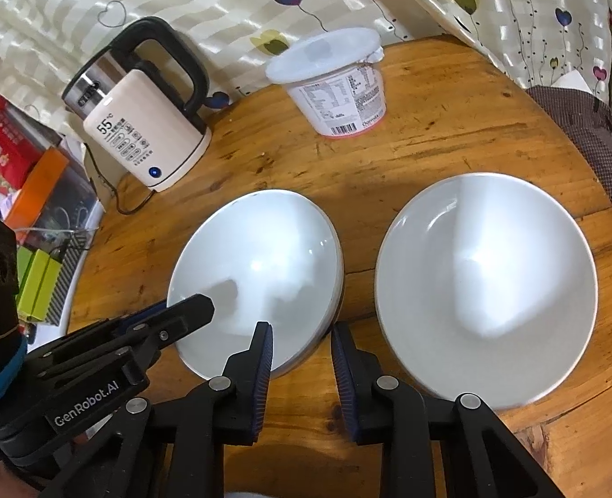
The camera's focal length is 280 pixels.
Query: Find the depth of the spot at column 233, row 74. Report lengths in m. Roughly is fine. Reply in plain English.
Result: Measured from the camera, the spot at column 233, row 74 is 0.39 m away.
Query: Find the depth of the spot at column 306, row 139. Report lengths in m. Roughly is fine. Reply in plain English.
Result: Measured from the camera, the spot at column 306, row 139 is 0.29 m away.
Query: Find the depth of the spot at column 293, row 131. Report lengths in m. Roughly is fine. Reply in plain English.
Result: Measured from the camera, the spot at column 293, row 131 is 0.31 m away.
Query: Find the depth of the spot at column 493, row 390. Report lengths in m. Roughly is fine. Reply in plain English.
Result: Measured from the camera, the spot at column 493, row 390 is 0.08 m away.
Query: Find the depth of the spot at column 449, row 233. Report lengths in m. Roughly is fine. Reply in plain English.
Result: Measured from the camera, the spot at column 449, row 233 is 0.13 m away.
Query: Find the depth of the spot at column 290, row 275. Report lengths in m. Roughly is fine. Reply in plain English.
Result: Measured from the camera, the spot at column 290, row 275 is 0.17 m away.
